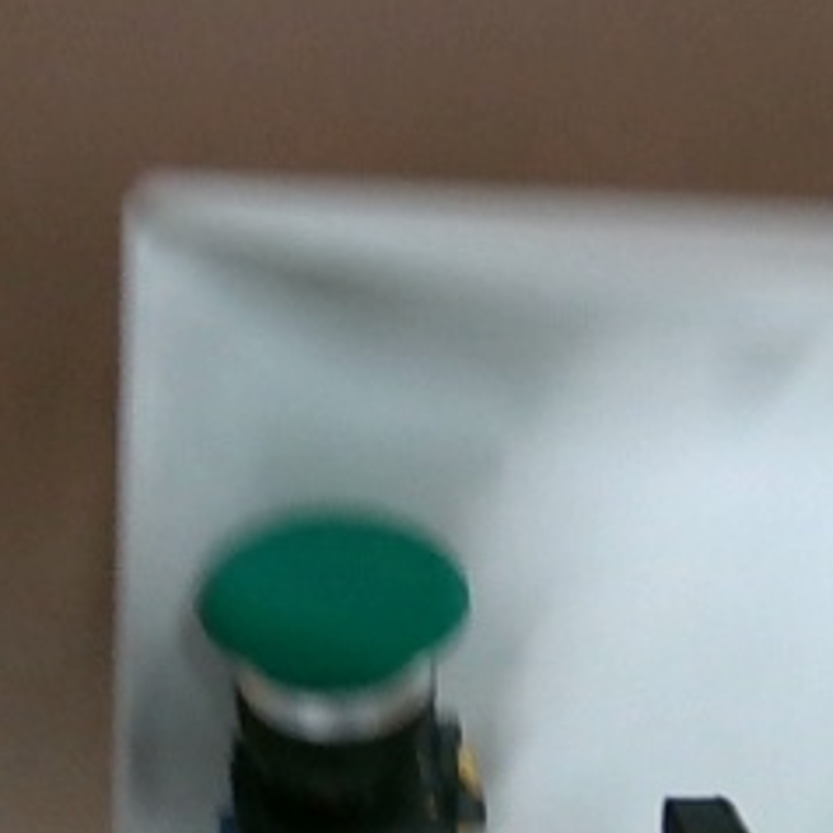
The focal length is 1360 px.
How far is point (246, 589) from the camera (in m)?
0.210
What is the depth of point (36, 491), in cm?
28.6
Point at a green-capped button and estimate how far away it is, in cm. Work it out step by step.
Pixel: (327, 600)
Edge pixels: (201, 603), (467, 603)
Size in the image = 467 - 201 = 266 px
Real size ~ 4.1 cm
Depth = focal length * real size / size in the image = 1360 * 4.1 / 266 = 21.0 cm
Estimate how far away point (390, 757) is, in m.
0.209
